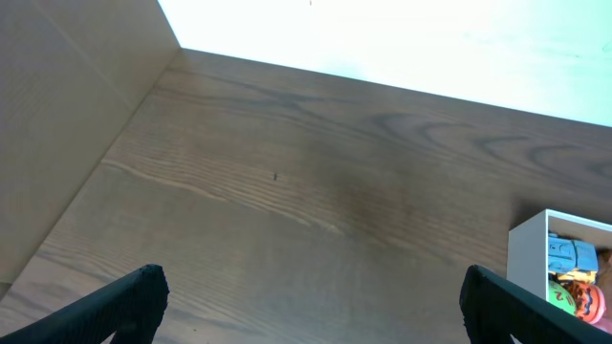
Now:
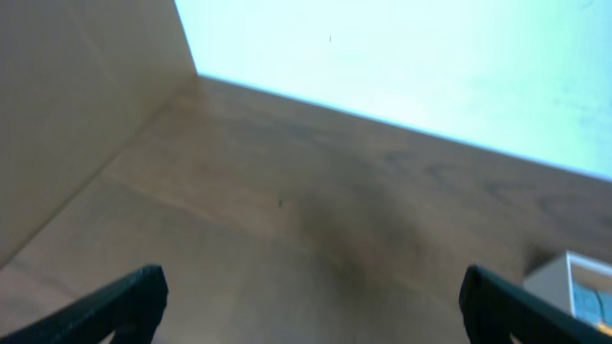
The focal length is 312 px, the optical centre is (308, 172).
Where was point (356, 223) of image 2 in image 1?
[350, 190]
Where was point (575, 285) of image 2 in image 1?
[551, 235]
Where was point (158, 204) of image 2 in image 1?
[161, 188]
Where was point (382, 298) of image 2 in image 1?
[376, 259]
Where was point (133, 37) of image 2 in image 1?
[107, 20]
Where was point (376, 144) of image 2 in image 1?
[367, 108]
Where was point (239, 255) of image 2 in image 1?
[242, 230]
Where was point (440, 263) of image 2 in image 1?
[430, 222]
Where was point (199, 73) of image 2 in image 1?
[182, 46]
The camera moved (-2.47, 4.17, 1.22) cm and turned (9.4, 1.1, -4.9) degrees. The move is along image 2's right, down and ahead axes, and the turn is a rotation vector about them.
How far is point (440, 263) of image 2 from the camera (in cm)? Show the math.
In image 1: (430, 222)
Lens distortion: small
Without the rotation = (430, 222) rotated by (-9.4, -1.1, 4.9) degrees = (421, 286)
Disparity in y = 286 - 263 = 23 px
Pixels from centre = 286 - 172 = 114 px
Depth = (focal length * move down - pixels from centre * move ahead) / disparity = (312 * 4.17 - 114 * 1.22) / 23 = (1301.04 - 139.08) / 23 = 1161.96 / 23 = 50.5 cm
